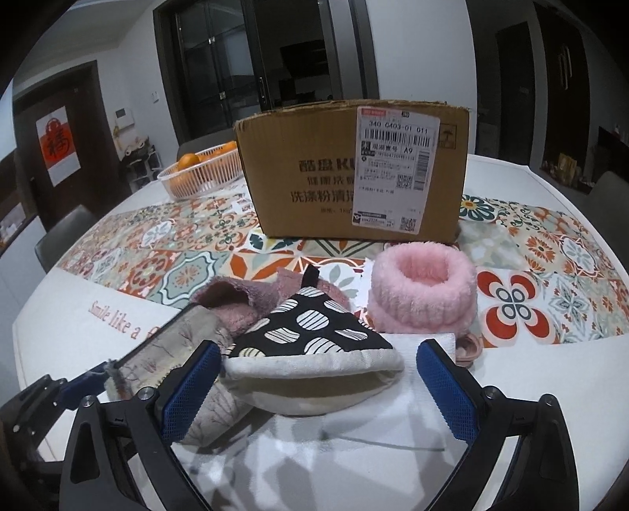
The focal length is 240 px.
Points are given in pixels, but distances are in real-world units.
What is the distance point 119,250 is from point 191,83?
5.894ft

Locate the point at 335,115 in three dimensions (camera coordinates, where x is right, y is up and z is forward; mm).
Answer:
(16, 137, 183)

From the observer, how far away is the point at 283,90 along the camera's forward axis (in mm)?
2930

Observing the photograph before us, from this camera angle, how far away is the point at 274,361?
9.9cm

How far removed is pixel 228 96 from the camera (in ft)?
4.433

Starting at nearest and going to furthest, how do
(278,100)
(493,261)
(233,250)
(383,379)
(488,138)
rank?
(383,379) → (493,261) → (233,250) → (488,138) → (278,100)

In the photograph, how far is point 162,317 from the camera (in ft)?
0.736

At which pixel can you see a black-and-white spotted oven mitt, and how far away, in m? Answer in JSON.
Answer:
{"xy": [311, 354], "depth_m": 0.101}

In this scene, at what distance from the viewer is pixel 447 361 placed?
3.39 inches

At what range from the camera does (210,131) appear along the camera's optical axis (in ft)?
5.171

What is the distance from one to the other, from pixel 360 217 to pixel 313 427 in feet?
0.661

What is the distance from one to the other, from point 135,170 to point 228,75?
3.784 ft

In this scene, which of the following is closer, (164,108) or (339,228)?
(339,228)

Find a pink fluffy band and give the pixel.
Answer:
(423, 293)

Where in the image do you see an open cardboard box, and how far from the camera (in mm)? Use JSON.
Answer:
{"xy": [354, 177], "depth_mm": 221}

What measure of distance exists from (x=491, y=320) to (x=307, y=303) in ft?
0.524

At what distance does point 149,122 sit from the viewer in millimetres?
1450

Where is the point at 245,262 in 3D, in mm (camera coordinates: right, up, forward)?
(-84, 10, 276)

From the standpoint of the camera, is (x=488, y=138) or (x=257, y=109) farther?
(x=488, y=138)

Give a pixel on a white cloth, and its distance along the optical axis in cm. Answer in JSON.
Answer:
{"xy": [407, 380], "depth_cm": 14.6}

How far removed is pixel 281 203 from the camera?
0.262 meters
